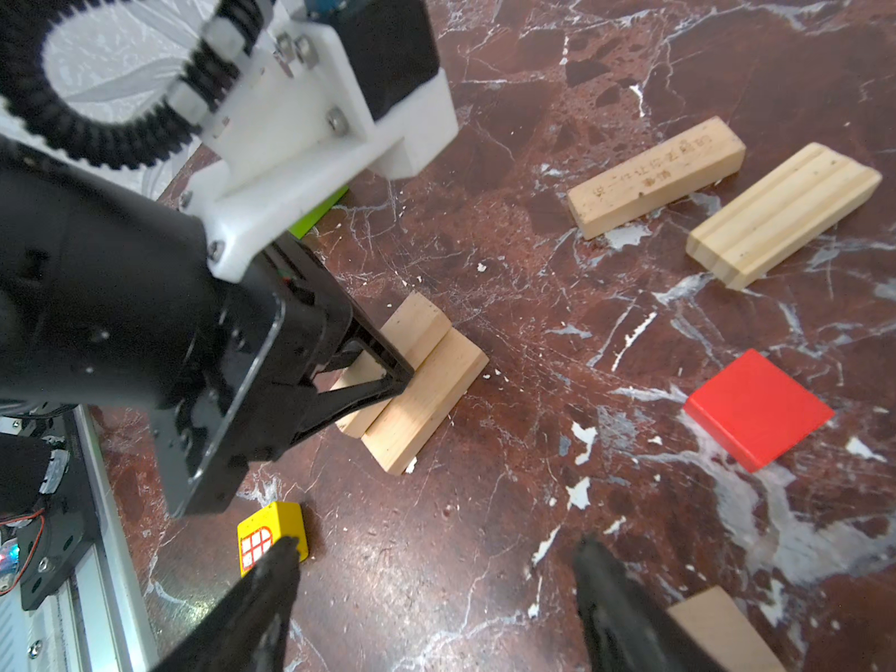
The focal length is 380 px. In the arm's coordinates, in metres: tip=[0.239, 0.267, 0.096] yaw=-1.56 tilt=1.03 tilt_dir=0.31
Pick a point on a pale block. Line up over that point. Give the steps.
Pale block: pixel (723, 634)
Where the gripper would land: (516, 554)
Gap right in the image ≈ 0.067 m
Gap up in the image ≈ -0.022 m
Image right, in the arm's axes = (cos(yaw), sin(yaw)) = (cos(-1.56), sin(-1.56)) = (0.011, -1.000)
Image up, in the arm's axes = (-sin(yaw), cos(yaw)) = (1.000, 0.011)
Move = gap right * image right + gap up * image up = 0.067 * (0.011, -1.000) + (-0.022) * (1.000, 0.011) = (-0.021, -0.067) m
Goal = tip + move = (0.239, 0.267) + (-0.021, -0.067) = (0.218, 0.200) m
Length of the move = sqrt((-0.021)^2 + (-0.067)^2) = 0.070 m
Lined up already (within 0.02 m)? 0.070 >= 0.02, so no
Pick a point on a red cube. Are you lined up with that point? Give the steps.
Red cube: pixel (757, 407)
Where the gripper would land: (516, 554)
Gap right in the image ≈ 0.096 m
Gap up in the image ≈ 0.043 m
Image right, in the arm's axes = (cos(yaw), sin(yaw)) = (cos(-1.56), sin(-1.56)) = (0.011, -1.000)
Image up, in the arm's axes = (-sin(yaw), cos(yaw)) = (1.000, 0.011)
Move = gap right * image right + gap up * image up = 0.096 * (0.011, -1.000) + 0.043 * (1.000, 0.011) = (0.044, -0.096) m
Goal = tip + move = (0.239, 0.267) + (0.044, -0.096) = (0.283, 0.171) m
Length of the move = sqrt(0.044^2 + (-0.096)^2) = 0.106 m
Lined up (within 0.02 m)? 0.106 >= 0.02, so no
